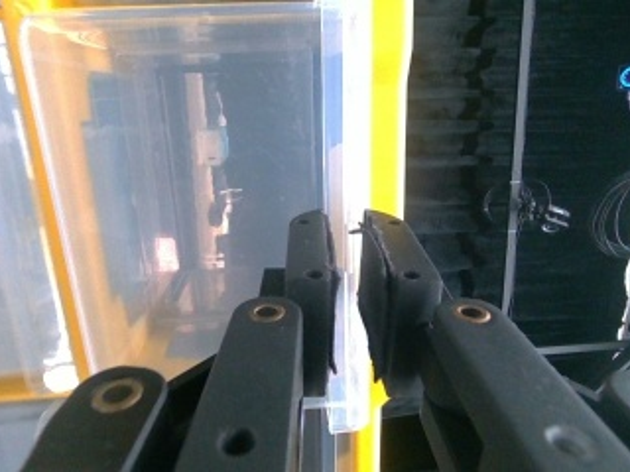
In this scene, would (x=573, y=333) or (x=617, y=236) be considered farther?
(x=573, y=333)

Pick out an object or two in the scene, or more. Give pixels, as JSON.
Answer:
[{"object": "drawer", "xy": [180, 187]}]

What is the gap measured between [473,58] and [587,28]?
1.757ft

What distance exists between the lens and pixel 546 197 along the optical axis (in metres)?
2.071

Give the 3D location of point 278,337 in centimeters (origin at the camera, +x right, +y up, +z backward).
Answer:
(-0.6, -1.6, -6.8)

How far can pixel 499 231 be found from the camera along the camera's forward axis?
85.31 inches

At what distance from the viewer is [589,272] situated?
2.288 m

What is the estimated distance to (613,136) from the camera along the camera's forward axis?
2.076m

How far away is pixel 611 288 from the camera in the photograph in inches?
91.43

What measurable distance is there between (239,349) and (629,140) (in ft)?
8.488

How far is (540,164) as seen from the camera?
6.826 feet

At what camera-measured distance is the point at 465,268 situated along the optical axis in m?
2.216

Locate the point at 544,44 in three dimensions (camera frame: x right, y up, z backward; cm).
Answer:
(105.8, 88.7, -197.2)

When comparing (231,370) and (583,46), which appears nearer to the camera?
(231,370)

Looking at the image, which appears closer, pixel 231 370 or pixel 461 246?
pixel 231 370

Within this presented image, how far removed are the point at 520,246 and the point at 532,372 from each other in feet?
7.821

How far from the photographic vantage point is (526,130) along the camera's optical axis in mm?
2045

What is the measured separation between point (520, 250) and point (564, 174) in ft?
1.406
